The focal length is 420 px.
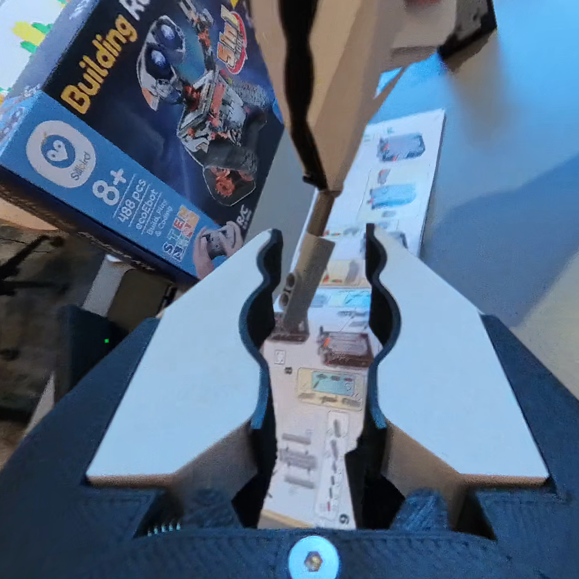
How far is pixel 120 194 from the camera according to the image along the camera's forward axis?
13.53 inches

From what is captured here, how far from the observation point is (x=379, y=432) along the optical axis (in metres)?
0.071

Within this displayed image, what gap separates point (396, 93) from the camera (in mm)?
422

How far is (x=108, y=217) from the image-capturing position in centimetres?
33.8

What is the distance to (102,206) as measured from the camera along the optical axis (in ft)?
1.093

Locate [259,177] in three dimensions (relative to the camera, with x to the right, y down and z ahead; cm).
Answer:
(-3.1, -12.7, 47.2)

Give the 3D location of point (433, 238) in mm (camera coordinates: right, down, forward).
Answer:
(119, -43, 333)

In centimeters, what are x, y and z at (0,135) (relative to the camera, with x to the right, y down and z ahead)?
(-18.7, -10.3, 29.1)

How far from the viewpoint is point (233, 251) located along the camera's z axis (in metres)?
0.450

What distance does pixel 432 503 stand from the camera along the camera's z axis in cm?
5.9

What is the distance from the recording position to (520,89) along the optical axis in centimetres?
34.0

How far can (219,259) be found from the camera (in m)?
0.434
